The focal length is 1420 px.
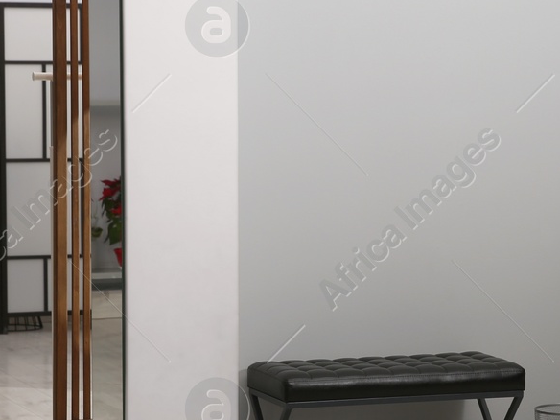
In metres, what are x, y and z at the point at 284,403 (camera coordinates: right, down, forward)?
(0.01, 0.54, 3.97)

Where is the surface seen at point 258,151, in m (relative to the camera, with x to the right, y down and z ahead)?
(-0.06, -0.18, 4.30)

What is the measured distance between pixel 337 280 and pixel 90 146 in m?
0.85

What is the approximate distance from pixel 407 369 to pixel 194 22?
1164 mm

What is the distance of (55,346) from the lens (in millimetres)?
4306

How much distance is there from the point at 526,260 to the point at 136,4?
150 cm

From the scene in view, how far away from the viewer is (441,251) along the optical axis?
4.46m

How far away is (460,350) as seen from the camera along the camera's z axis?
14.7ft

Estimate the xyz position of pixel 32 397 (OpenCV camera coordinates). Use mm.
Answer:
(-1067, 812, 6282)

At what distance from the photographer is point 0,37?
8309 millimetres

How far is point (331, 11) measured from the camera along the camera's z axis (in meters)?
4.35

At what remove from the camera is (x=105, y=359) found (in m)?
4.11

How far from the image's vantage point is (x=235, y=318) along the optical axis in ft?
13.4

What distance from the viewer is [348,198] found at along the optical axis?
172 inches

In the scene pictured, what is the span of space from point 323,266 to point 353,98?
52cm

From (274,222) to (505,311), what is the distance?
82cm

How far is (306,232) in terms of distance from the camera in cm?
434

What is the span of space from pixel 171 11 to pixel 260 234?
734 mm
